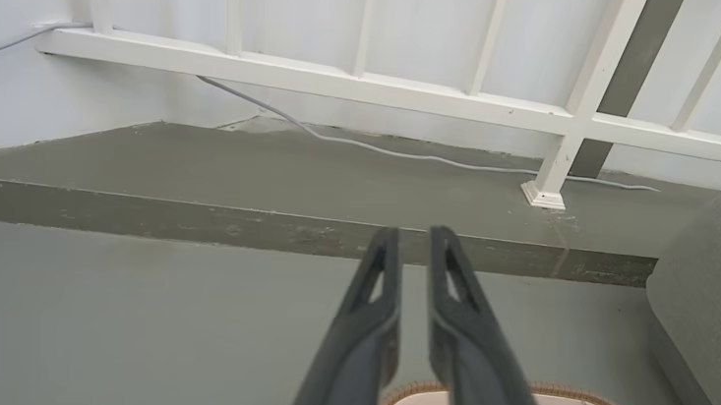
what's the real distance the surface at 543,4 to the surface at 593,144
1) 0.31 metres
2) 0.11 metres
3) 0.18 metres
1)
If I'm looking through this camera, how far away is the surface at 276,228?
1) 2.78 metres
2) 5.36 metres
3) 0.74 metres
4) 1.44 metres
3)
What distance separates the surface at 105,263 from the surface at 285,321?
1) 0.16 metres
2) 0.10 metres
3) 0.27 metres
3)
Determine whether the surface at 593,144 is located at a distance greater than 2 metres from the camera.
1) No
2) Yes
1)
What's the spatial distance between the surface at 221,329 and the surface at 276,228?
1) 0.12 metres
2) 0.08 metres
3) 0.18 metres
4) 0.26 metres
3)
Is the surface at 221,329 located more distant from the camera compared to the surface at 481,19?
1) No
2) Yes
1)
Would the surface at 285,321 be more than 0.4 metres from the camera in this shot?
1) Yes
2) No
1)
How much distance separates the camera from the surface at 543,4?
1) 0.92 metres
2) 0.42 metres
1)
